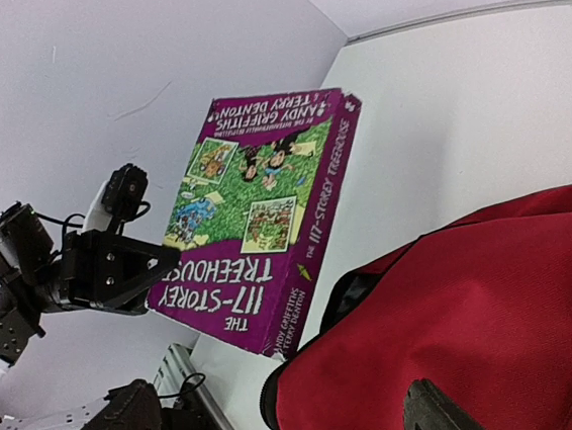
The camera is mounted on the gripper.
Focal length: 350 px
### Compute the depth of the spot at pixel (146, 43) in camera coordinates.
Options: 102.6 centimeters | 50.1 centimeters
50.1 centimeters

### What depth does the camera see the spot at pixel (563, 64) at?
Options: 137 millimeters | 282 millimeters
282 millimeters

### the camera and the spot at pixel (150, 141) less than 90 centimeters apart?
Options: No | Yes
Yes

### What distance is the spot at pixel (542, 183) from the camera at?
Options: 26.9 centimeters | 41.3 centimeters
26.9 centimeters

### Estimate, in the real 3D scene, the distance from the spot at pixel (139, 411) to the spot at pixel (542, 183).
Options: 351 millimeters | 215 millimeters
351 millimeters

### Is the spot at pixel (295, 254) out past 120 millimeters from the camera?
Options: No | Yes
Yes

